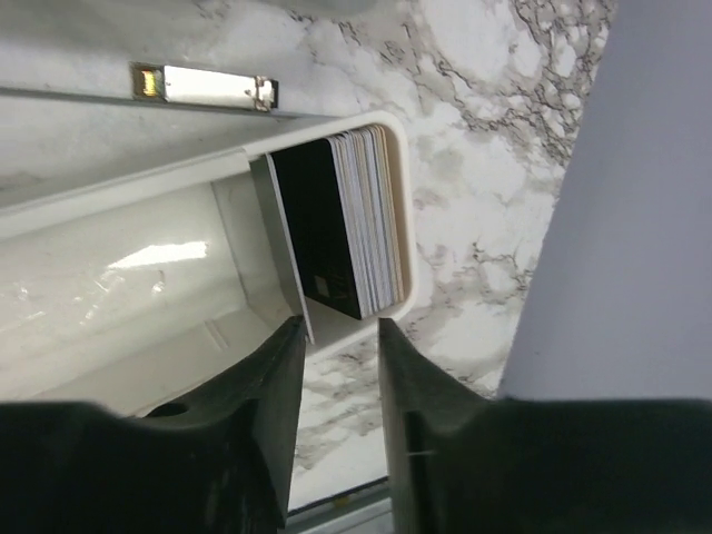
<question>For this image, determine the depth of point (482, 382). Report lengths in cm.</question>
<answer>around 39.2 centimeters</answer>
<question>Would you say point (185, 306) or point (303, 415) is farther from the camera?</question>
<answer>point (303, 415)</answer>
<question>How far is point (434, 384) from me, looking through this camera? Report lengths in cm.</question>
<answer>around 8.7 centimeters</answer>
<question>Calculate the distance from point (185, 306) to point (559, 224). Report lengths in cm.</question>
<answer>around 31.4 centimeters</answer>
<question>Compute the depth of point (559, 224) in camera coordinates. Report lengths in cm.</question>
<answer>around 37.9 centimeters</answer>
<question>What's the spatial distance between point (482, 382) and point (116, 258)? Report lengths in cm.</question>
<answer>around 31.6 centimeters</answer>
